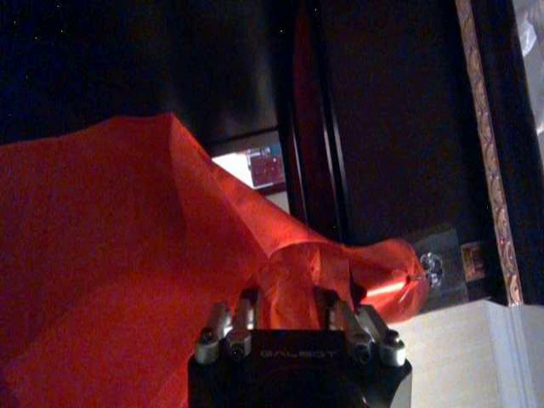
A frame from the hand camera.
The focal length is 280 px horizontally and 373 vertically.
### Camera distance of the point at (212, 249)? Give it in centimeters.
20.5 cm

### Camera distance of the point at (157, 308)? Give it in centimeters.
20.6 cm

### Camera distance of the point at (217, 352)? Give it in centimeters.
12.9 cm

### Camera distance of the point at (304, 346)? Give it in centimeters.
13.3 cm

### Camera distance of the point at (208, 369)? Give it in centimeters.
12.4 cm

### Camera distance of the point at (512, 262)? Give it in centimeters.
30.3 cm

